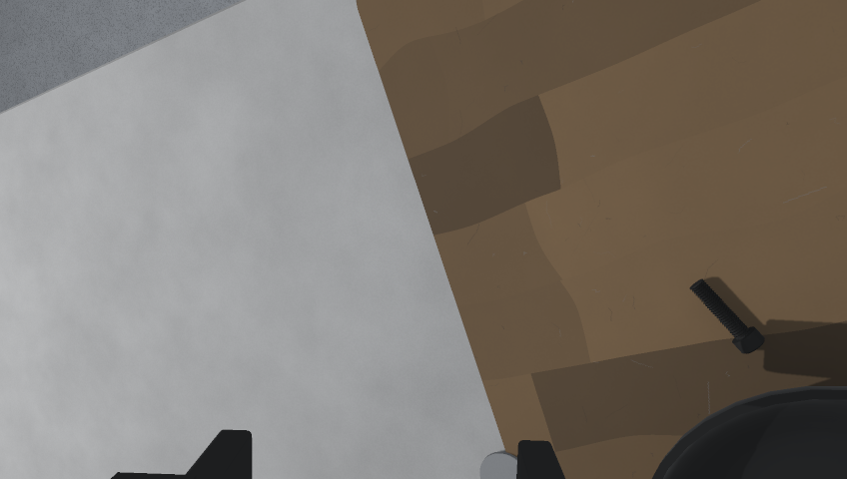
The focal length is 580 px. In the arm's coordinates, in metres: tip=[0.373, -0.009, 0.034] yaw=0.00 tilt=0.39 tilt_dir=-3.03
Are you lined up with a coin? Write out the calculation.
Coin: at (498, 466)
Where the gripper would land: (512, 328)
Gap right in the image ≈ -0.002 m
Gap up in the image ≈ -0.063 m
Image right, in the arm's axes = (cos(yaw), sin(yaw)) = (cos(0.00), sin(0.00)) = (1.000, 0.000)
Image up, in the arm's axes = (-sin(yaw), cos(yaw)) = (0.000, 1.000)
Move = gap right × image right + gap up × image up = -0.002 × (1.000, 0.000) + (-0.063) × (0.000, 1.000) = (-0.002, -0.063) m
New position = tip + move = (0.373, -0.009) + (-0.002, -0.063) = (0.371, -0.072) m
Distance to move = √((-0.002)² + (-0.063)²) = 0.063 m
Lined up (within 0.02 m)? 0.063 ≥ 0.02, so no
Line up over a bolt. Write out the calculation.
Bolt: at (728, 318)
Where the gripper would land: (512, 328)
Gap right in the image ≈ 0.079 m
Gap up in the image ≈ 0.019 m
Image right, in the arm's axes = (cos(yaw), sin(yaw)) = (cos(0.00), sin(0.00)) = (1.000, 0.000)
Image up, in the arm's axes = (-sin(yaw), cos(yaw)) = (0.000, 1.000)
Move = gap right × image right + gap up × image up = 0.079 × (1.000, 0.000) + 0.019 × (0.000, 1.000) = (0.079, 0.019) m
New position = tip + move = (0.373, -0.009) + (0.079, 0.019) = (0.452, 0.010) m
Distance to move = √(0.079² + 0.019²) = 0.081 m
Already lined up (within 0.02 m)? 0.081 ≥ 0.02, so no
